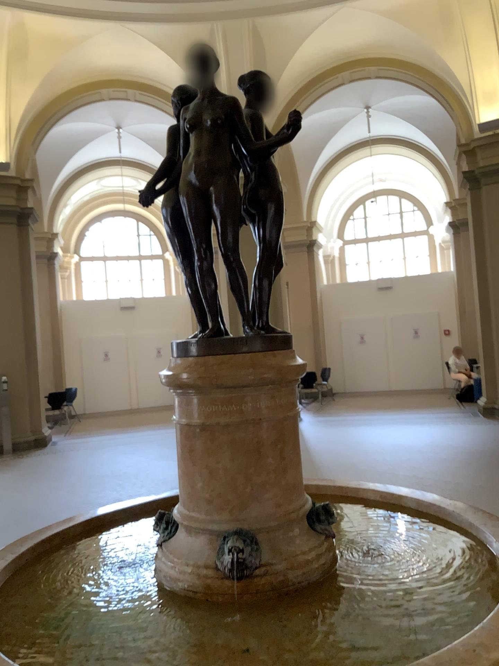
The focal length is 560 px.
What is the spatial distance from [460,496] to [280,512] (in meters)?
2.25

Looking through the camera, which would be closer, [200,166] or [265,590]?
[265,590]

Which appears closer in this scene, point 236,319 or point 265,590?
point 265,590

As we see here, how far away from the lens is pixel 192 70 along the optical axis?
6.23ft

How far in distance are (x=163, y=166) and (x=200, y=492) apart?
3.73 feet

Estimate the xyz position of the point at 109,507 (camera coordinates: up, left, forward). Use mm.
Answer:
(-837, 672, 2648)

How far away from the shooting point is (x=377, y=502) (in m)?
2.56

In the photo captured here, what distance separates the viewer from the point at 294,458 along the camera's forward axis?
1.91 metres

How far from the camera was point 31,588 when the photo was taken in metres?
2.09

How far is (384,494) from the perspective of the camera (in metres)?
2.57

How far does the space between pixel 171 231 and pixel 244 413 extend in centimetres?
77

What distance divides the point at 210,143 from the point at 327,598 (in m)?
1.55

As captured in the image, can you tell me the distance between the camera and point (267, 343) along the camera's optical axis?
1.87m

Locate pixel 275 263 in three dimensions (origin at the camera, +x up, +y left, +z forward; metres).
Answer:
(0.26, -0.09, 2.09)

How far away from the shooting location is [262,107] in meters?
2.09

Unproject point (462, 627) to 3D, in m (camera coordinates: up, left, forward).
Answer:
(-0.77, -0.55, 1.45)

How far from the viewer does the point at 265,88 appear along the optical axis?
2.09 metres

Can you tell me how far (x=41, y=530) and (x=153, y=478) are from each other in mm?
2542

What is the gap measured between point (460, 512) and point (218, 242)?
143 centimetres

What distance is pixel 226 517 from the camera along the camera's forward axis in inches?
70.7
